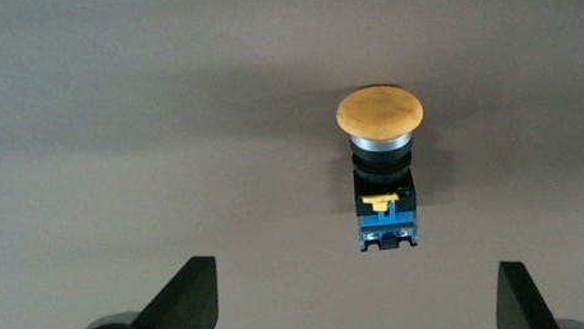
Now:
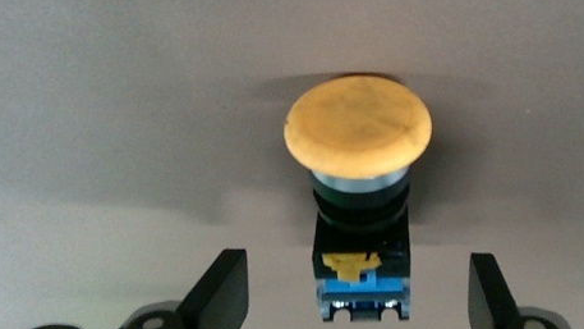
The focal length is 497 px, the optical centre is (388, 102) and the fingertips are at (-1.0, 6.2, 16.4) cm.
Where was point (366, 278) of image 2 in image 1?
[388, 213]
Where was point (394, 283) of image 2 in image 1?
[406, 216]
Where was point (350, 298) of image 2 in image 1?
[379, 231]
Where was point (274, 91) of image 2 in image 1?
[322, 100]
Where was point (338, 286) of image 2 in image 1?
[371, 221]
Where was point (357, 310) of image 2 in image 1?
[383, 240]
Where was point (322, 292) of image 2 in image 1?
[361, 226]
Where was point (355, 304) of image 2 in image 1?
[382, 235]
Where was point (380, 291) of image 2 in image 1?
[397, 223]
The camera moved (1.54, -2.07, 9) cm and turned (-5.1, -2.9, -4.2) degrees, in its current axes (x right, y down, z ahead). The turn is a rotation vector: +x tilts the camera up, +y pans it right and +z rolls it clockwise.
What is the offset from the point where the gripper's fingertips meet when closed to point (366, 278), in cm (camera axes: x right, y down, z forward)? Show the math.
In image 1: (388, 213)
Lens distortion: small
Without the rotation = (388, 213) rotated by (5.1, 2.9, 4.2) degrees = (407, 168)
Parallax in y = 168 - 278 = -110 px
Pixels from centre = 168 - 102 = 66 px
Depth = (focal length * move down - pixels from centre * move ahead) / parallax = (497 * (-2.07) - 66 * 9) / (-110) = (-1028.79 - 594) / (-110) = -1622.79 / (-110) = 14.8 cm
Right of the camera = (x - centre x) * depth / focal length = (366 - 388) * 14.8 / 497 = -0.7 cm
Down from the camera = (y - centre y) * depth / focal length = (278 - 102) * 14.8 / 497 = 5.2 cm
Offset = (right, down, depth) - fingertips = (-0.7, 5.2, 14.8) - (-1.0, 6.2, 16.4) = (0.3, -1.0, -1.6) cm
Between the fingers? maybe
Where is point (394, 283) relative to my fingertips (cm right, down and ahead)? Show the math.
In image 1: (406, 216)
Lens distortion: small
Without the rotation = (406, 216) rotated by (5.1, 2.9, 4.2) degrees = (424, 172)
Parallax in y = 172 - 283 = -111 px
Pixels from centre = 172 - 102 = 70 px
Depth = (focal length * move down - pixels from centre * move ahead) / parallax = (497 * (-2.07) - 70 * 9) / (-111) = (-1028.79 - 630) / (-111) = -1658.79 / (-111) = 14.9 cm
Right of the camera = (x - centre x) * depth / focal length = (394 - 388) * 14.9 / 497 = 0.2 cm
Down from the camera = (y - centre y) * depth / focal length = (283 - 102) * 14.9 / 497 = 5.4 cm
Offset = (right, down, depth) - fingertips = (0.2, 5.4, 14.9) - (-1.0, 6.2, 16.4) = (1.2, -0.8, -1.5) cm
Between the fingers? yes
